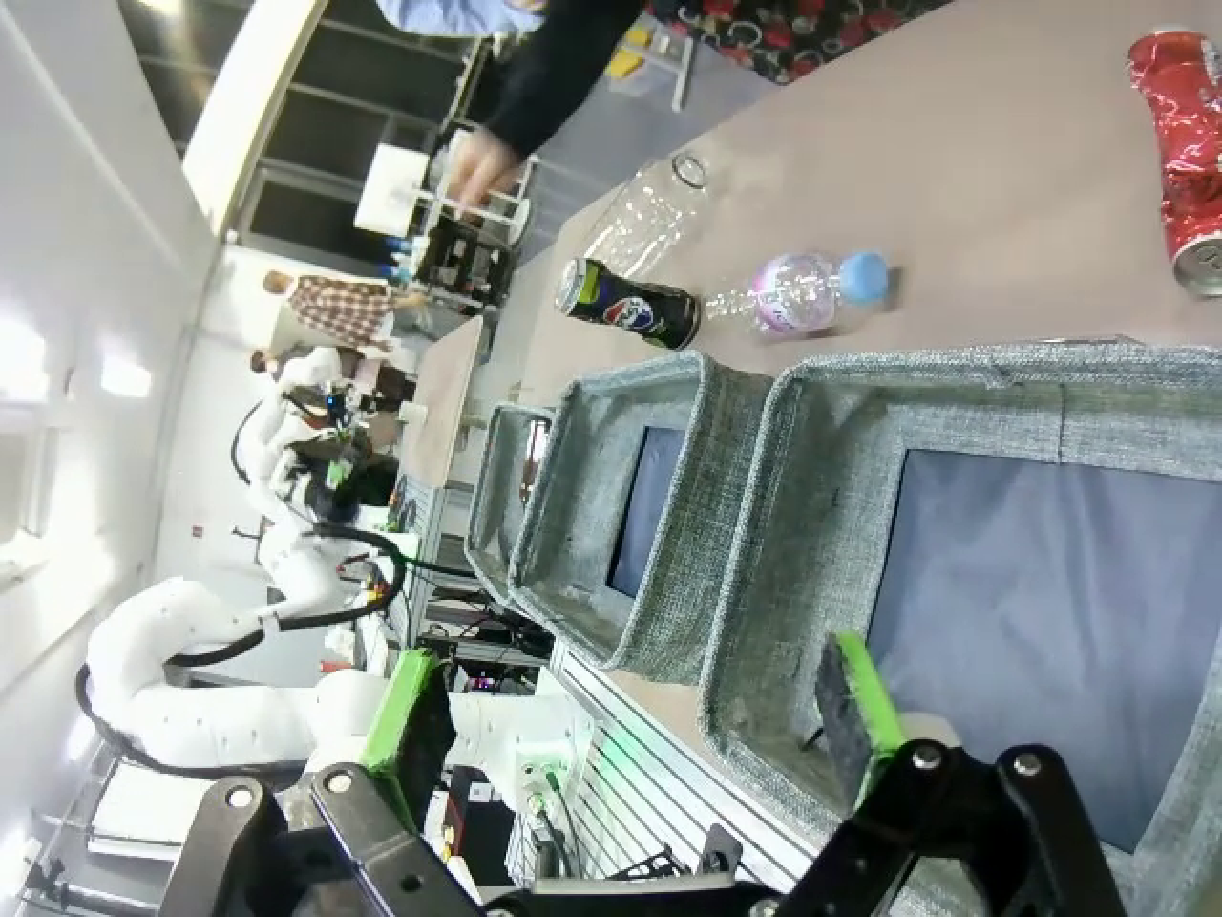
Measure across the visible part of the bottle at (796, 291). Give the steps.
Physical size ≈ 5.6 cm
Endpoints: (789, 254), (804, 333)
Size in the image = √((804 − 789)² + (333 − 254)²) = 80 px
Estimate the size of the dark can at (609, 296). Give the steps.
Physical size ≈ 13.8 cm
Endpoints: (560, 280), (698, 326)
Size in the image = √((698 − 560)² + (326 − 280)²) = 145 px
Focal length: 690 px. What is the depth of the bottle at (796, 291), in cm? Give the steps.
Depth = focal length × physical size ÷ size in the image = 690 × 5.6 ÷ 80 = 48.3 cm
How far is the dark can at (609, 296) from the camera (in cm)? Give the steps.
Depth = focal length × physical size ÷ size in the image = 690 × 13.8 ÷ 145 = 65.7 cm
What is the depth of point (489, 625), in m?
2.657
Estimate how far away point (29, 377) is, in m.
2.254
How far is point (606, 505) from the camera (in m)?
0.692
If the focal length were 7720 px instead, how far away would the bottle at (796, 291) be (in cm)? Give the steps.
Depth = focal length × physical size ÷ size in the image = 7720 × 5.6 ÷ 80 = 540.4 cm
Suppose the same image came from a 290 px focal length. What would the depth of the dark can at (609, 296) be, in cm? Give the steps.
Depth = focal length × physical size ÷ size in the image = 290 × 13.8 ÷ 145 = 27.6 cm
